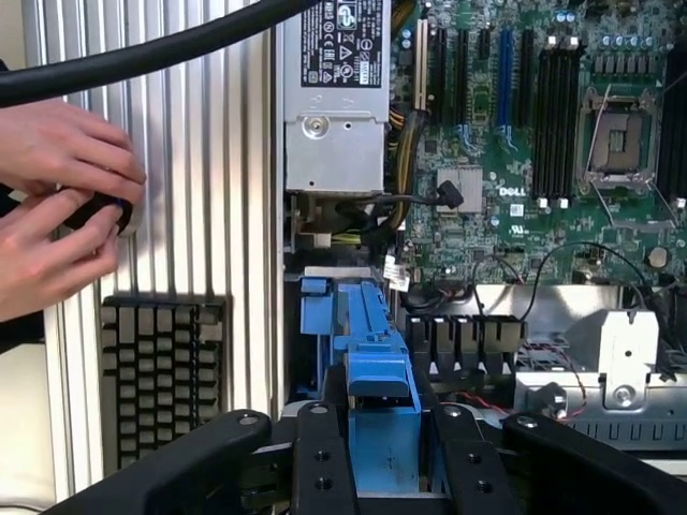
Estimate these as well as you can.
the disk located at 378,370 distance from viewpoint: 12.2 cm
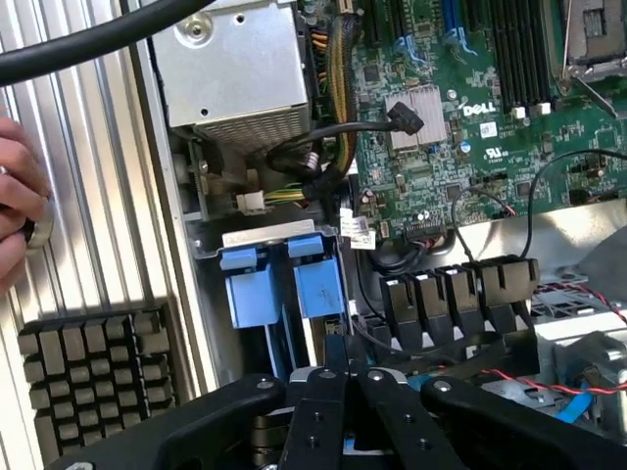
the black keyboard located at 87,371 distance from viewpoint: 31.9 cm
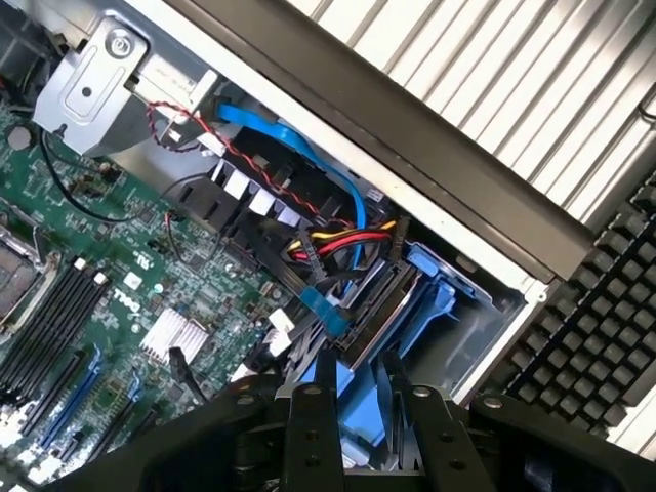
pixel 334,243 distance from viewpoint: 17.4 cm
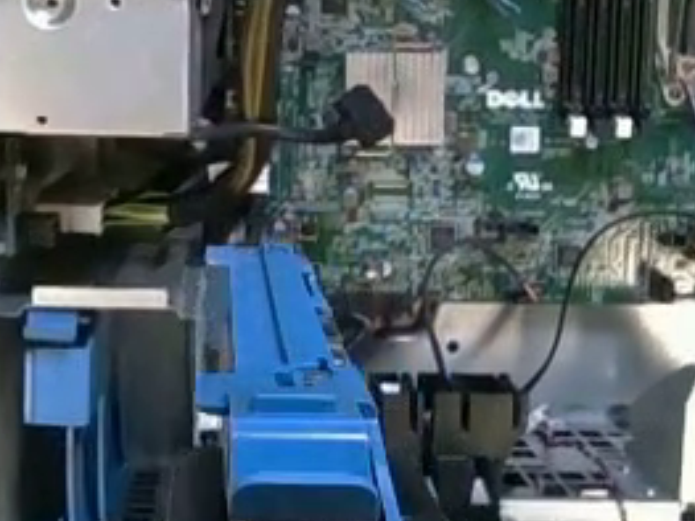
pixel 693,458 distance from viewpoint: 43.2 cm
